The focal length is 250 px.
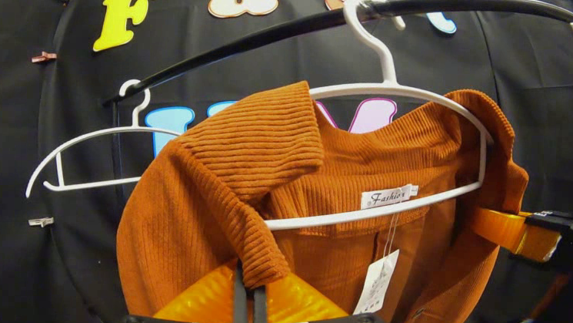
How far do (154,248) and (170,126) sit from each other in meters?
0.634

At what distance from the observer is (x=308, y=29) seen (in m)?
0.197

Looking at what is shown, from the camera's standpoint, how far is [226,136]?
4.68 inches

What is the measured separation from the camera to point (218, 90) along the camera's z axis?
68.5 centimetres

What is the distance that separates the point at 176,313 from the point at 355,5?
250 mm

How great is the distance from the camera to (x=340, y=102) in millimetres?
688

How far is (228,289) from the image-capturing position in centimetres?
10.2

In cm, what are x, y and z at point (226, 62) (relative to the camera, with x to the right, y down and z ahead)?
(-17.7, -34.4, 68.4)

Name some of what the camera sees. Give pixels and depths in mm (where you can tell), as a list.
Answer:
- paper tag [376,280]
- dark rail [448,5]
- sweater [218,188]: 111 mm
- white hanger [388,75]

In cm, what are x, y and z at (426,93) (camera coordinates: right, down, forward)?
(12.4, -6.2, 18.1)

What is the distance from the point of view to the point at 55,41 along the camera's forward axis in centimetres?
57.7

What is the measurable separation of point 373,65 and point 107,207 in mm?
1062

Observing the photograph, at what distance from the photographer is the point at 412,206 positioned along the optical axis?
17.4 centimetres

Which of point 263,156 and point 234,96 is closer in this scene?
point 263,156

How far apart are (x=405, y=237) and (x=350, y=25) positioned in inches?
9.02

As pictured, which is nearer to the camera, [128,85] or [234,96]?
[128,85]

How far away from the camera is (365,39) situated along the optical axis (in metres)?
0.160

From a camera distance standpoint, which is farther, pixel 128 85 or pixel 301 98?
pixel 128 85
